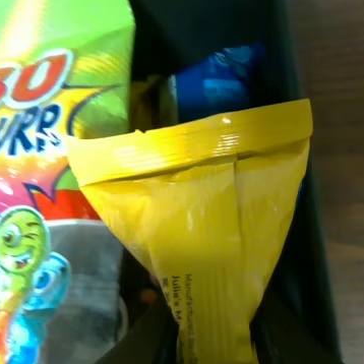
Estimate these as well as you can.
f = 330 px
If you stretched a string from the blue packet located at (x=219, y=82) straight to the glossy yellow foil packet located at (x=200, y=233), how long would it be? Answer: 0.076 m
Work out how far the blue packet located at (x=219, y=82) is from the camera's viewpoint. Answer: 0.131 m
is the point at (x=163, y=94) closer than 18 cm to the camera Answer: yes
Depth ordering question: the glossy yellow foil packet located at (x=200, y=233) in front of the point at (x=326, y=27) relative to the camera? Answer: yes
